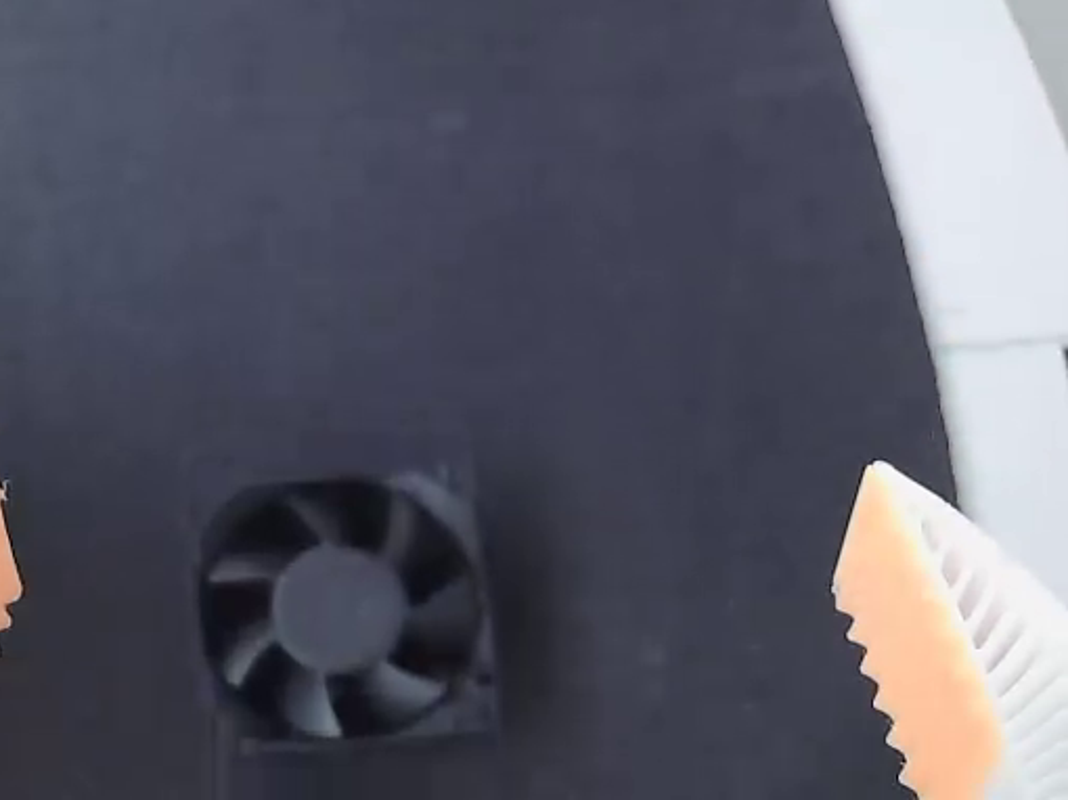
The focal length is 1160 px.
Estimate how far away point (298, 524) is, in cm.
37.4
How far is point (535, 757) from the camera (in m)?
0.367
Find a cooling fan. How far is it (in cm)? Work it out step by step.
Pixel: (340, 608)
Endpoints: (205, 620), (484, 599)
Size in the image = √((484 − 205)² + (620 − 599)²) = 280 px
True size ≈ 9.0 cm
Depth = focal length × true size ÷ size in the image = 1160 × 9.0 ÷ 280 = 37.3 cm
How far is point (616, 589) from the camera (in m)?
0.394
